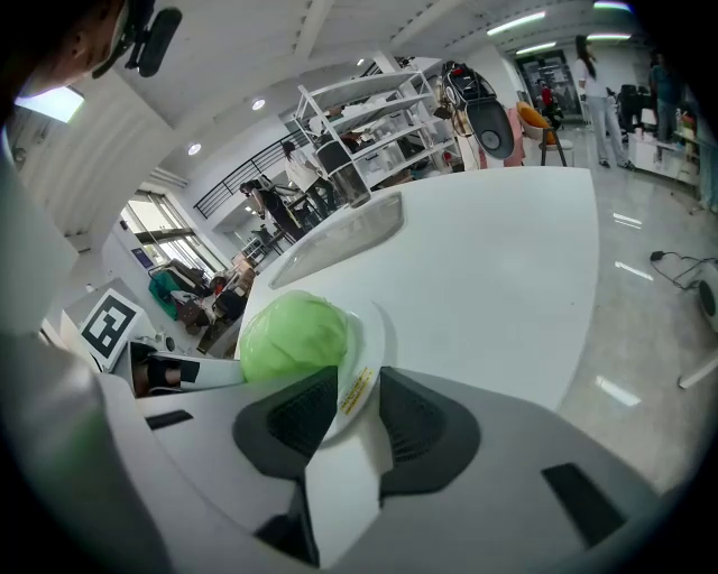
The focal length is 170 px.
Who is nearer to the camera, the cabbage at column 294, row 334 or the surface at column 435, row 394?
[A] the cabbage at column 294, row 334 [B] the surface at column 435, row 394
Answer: B
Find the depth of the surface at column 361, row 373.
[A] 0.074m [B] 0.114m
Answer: B
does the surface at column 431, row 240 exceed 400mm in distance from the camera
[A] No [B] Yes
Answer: A
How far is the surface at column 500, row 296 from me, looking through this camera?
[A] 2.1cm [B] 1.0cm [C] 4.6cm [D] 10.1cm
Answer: D
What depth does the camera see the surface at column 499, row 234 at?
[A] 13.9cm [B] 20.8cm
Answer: A
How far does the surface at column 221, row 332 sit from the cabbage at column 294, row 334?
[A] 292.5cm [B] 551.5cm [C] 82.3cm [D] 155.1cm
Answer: A
